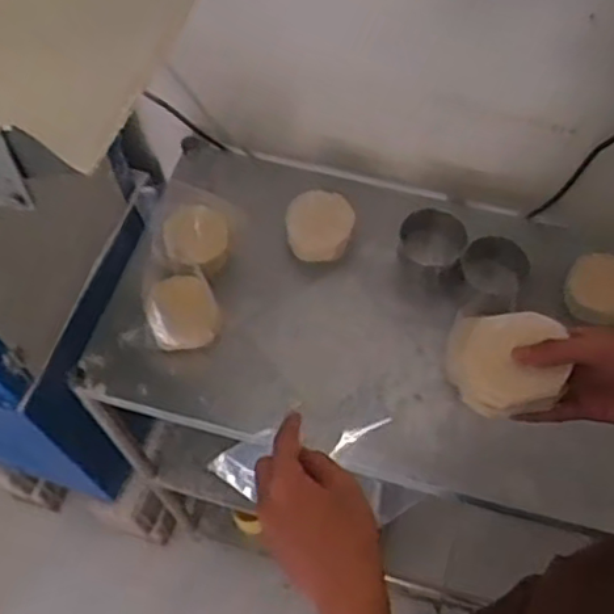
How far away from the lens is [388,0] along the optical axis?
73.7cm

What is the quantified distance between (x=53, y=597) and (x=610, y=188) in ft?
4.194

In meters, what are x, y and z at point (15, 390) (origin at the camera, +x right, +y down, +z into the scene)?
(-0.360, 0.103, 0.929)

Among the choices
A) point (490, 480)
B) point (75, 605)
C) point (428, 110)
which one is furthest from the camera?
point (75, 605)

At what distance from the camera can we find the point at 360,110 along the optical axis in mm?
918

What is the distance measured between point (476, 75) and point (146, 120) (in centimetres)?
45.3

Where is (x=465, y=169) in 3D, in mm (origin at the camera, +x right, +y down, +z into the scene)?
(206, -178, 971)

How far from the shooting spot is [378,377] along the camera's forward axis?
0.868 meters

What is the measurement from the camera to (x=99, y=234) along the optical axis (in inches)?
40.50

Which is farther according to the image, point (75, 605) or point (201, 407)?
point (75, 605)

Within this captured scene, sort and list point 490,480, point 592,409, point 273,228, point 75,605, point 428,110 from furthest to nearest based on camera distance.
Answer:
point 75,605, point 273,228, point 428,110, point 490,480, point 592,409

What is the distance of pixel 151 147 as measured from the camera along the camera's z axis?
106.7 cm

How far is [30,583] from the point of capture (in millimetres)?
1499

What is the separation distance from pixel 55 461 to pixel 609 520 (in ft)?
2.662

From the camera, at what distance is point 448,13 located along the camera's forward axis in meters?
0.735

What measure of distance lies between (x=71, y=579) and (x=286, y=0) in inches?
47.57

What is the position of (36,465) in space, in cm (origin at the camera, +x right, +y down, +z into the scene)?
(-44.9, 26.3, 124.4)

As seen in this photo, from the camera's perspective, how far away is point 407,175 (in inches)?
39.66

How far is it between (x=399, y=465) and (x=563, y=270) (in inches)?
15.29

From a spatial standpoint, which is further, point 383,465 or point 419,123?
point 419,123

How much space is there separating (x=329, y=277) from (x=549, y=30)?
374 millimetres

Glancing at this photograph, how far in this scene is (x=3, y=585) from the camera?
1605 millimetres

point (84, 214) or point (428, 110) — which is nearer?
point (428, 110)
